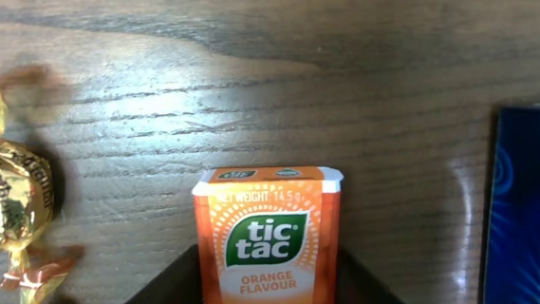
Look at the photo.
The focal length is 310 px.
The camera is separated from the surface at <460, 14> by 9 cm.
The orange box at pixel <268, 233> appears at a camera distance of 8 cm.
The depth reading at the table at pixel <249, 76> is 9 cm.
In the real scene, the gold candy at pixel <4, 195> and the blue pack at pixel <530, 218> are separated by 14 cm, point to point.
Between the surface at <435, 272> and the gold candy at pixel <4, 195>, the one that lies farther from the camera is the surface at <435, 272>.
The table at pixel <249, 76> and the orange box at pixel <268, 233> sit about 4 cm from each other.
